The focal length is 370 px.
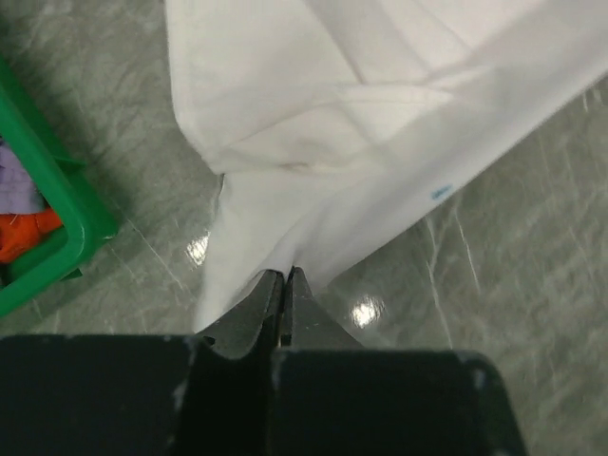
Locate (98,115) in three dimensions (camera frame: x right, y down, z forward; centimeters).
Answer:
(-14.4, -8.1, 25.9)

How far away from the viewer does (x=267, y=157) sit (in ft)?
0.780

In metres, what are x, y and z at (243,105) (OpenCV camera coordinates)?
(-0.037, -0.079, 0.236)

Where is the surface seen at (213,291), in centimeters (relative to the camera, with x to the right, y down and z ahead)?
(-6.3, 4.3, 26.0)

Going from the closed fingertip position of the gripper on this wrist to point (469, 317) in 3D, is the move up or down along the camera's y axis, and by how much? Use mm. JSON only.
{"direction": "down", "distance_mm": 43}

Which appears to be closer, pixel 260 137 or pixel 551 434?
pixel 260 137

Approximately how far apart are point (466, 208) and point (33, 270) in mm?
268

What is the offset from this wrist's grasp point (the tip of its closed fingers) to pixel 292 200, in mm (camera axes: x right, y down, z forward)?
(-1, -36, 86)

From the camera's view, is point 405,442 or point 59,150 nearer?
point 405,442

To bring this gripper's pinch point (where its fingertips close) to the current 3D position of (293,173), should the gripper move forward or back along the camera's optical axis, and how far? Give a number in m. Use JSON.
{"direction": "forward", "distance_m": 0.087}

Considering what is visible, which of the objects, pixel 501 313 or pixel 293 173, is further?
pixel 501 313

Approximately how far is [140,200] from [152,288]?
0.205 ft

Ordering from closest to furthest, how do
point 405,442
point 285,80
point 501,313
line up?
point 405,442
point 285,80
point 501,313

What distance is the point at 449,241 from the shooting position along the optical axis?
0.842ft

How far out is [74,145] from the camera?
0.260m

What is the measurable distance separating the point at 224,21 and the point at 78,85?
0.376 ft

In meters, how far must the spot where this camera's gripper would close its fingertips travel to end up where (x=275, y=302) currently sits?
0.045

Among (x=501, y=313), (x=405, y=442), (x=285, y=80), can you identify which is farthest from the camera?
(x=501, y=313)

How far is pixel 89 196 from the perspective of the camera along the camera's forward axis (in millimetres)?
245

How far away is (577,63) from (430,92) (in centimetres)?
9.4

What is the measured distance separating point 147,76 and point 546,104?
26.5 cm

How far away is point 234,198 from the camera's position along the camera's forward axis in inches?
9.85

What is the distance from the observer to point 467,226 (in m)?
0.256

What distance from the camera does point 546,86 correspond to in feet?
0.757

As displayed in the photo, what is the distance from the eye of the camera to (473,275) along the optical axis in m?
0.257

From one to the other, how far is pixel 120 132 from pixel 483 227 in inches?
10.29

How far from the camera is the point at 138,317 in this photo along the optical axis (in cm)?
26.5
